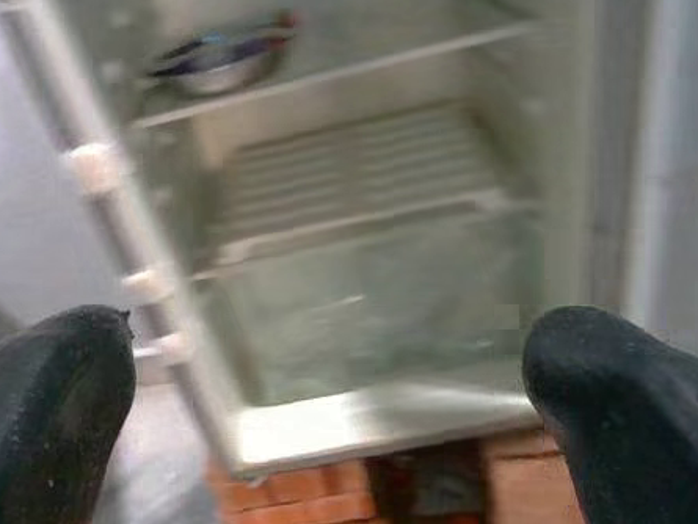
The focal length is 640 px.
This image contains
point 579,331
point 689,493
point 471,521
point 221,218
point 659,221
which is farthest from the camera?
point 471,521

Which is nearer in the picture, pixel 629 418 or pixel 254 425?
pixel 629 418

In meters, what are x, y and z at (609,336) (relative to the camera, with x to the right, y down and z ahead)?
(0.034, 0.010, 0.086)

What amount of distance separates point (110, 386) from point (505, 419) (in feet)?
2.366

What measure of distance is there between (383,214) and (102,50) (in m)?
0.314

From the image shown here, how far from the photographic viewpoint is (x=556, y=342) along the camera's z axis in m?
0.093

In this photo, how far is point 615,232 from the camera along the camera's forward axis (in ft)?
1.778

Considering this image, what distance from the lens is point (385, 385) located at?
81.6 centimetres

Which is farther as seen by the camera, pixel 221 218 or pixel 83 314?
pixel 221 218

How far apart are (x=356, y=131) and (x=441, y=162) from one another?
15.2 cm

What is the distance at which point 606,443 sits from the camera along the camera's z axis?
0.082m

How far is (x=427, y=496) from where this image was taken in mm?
924

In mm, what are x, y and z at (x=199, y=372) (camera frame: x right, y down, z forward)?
(-159, 118, 660)

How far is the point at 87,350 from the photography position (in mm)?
78

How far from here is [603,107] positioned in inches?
20.17

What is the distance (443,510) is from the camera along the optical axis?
90.2 centimetres

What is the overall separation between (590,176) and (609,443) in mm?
513

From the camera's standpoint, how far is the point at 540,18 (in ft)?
1.870

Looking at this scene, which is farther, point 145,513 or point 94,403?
point 145,513

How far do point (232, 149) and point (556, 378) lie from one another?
828 millimetres

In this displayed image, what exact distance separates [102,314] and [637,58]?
410 mm

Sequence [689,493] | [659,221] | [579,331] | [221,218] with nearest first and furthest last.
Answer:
1. [689,493]
2. [579,331]
3. [659,221]
4. [221,218]

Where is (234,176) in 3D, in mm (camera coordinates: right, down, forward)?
(-149, -110, 819)
